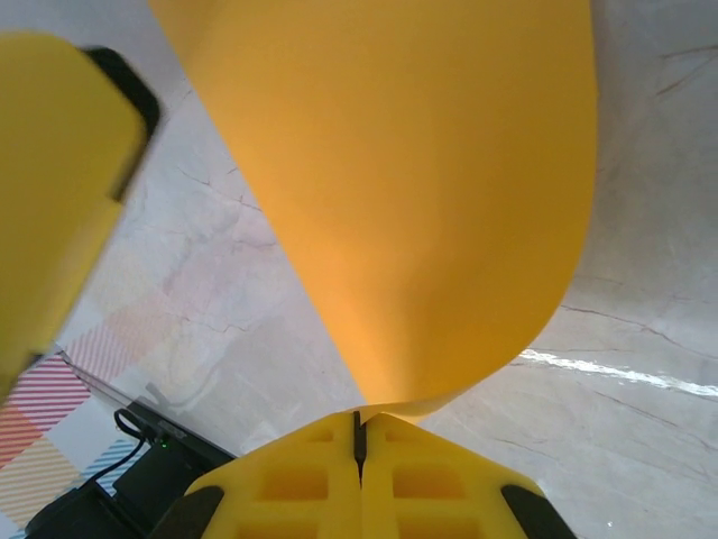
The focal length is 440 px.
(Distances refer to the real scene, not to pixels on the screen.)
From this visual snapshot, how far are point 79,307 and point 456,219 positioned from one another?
379 millimetres

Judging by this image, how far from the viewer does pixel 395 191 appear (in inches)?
3.97

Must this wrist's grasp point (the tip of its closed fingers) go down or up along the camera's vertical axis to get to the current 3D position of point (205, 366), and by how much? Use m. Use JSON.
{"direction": "down", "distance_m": 0.022}

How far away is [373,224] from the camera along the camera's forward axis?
0.111 m

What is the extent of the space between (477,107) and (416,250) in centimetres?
3.7

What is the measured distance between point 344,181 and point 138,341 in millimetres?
274

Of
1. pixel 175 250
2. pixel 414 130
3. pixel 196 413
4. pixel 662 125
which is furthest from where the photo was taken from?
pixel 196 413

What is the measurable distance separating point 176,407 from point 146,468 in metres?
0.069

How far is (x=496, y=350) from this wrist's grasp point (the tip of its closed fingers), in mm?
41

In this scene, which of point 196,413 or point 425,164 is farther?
point 196,413

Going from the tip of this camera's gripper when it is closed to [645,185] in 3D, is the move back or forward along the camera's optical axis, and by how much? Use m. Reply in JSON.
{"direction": "back", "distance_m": 0.020}

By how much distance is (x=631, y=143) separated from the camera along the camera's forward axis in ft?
0.231

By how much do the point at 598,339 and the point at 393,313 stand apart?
0.051m

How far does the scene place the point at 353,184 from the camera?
0.351 feet

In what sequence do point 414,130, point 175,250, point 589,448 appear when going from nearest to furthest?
1. point 414,130
2. point 589,448
3. point 175,250

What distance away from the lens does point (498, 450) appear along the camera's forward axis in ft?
0.458

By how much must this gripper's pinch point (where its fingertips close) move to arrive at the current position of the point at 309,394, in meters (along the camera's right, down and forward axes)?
(-0.022, 0.021, 0.106)

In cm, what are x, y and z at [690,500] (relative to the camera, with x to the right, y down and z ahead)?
(8.1, 5.5, 10.6)

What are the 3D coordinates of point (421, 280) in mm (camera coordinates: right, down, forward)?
(17, 2, 111)

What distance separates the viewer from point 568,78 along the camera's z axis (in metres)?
0.069

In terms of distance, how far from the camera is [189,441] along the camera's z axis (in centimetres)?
39.5

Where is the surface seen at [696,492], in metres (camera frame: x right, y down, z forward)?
(0.081, 0.052, 0.104)

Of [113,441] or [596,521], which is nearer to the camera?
[596,521]

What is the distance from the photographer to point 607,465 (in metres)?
0.115

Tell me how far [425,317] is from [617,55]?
7.1 centimetres

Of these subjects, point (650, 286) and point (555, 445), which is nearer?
point (650, 286)

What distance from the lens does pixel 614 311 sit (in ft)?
0.292
